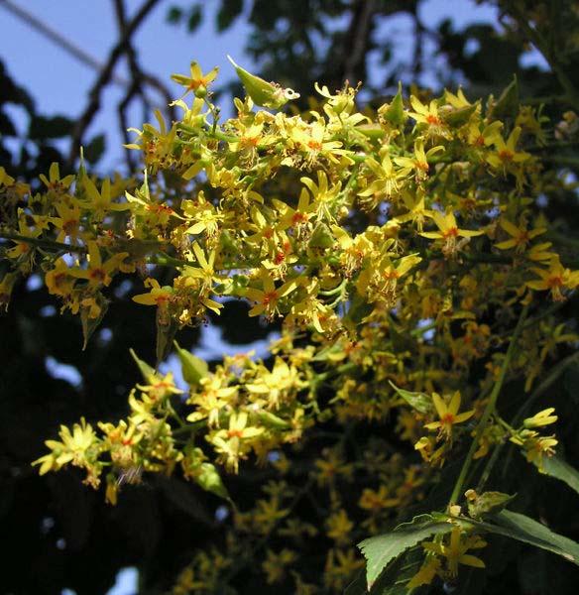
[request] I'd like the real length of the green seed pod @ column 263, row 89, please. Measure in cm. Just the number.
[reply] 1.8
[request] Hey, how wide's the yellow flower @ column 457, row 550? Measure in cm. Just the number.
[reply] 1.5
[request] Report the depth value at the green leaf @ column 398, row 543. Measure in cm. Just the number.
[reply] 31.4
